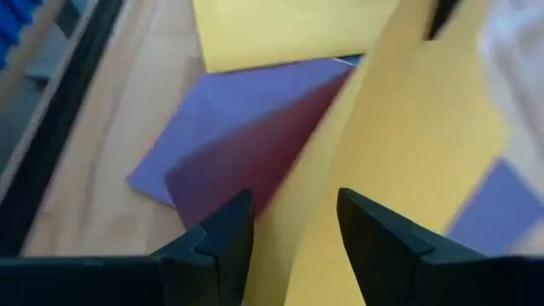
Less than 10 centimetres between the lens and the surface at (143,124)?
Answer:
No
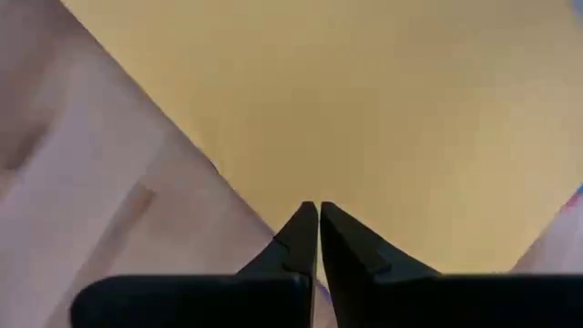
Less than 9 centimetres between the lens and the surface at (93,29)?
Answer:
No
